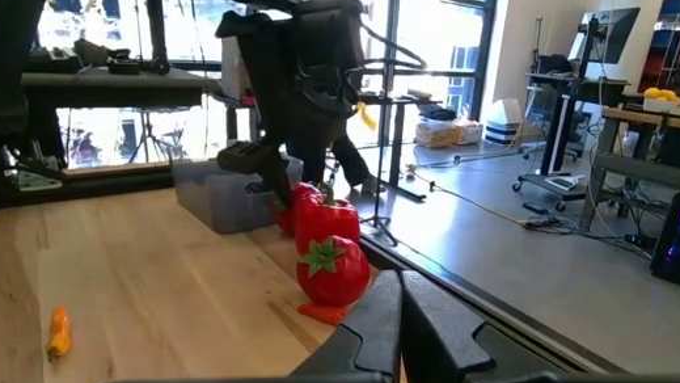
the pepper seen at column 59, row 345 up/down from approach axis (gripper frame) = down: 6.0 inches
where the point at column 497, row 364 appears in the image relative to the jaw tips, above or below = below
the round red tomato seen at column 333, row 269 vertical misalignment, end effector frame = down: 4.9 inches
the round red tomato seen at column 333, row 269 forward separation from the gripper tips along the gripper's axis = 9.8 inches
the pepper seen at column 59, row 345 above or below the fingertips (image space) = below
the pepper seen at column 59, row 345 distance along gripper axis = 6.8 inches
